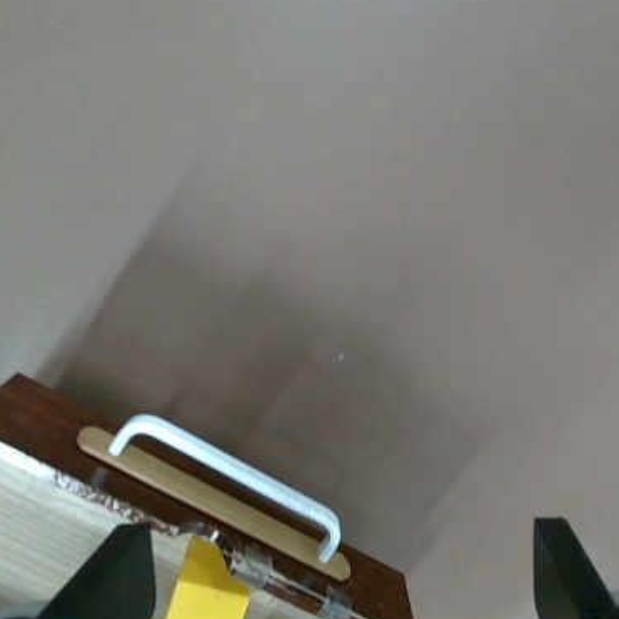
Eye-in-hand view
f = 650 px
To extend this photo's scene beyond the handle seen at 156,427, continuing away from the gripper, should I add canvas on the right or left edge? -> left
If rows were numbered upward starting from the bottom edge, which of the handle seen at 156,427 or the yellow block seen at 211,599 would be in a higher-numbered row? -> the handle
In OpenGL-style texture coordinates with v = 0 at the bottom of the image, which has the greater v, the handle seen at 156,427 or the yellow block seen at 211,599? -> the handle
